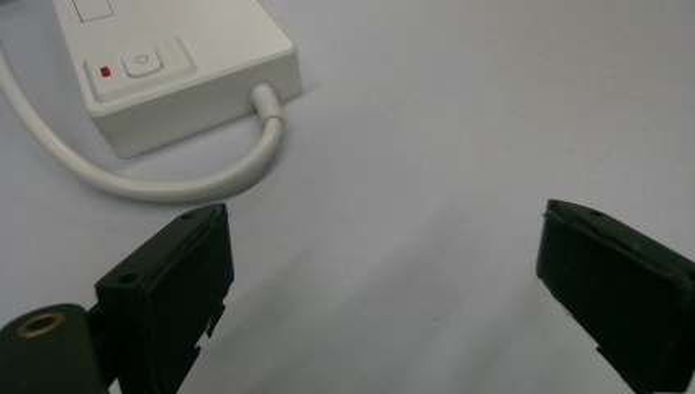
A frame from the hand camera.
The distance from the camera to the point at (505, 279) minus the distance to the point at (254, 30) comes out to -3.4 centimeters.
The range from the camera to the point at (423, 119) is 16.9 centimeters.
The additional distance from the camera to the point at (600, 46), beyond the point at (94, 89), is 7.8 centimeters.
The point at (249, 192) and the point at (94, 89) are 7.0 centimeters apart.
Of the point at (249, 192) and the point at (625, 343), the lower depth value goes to the point at (625, 343).
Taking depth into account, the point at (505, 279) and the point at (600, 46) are 17.5 centimeters apart.
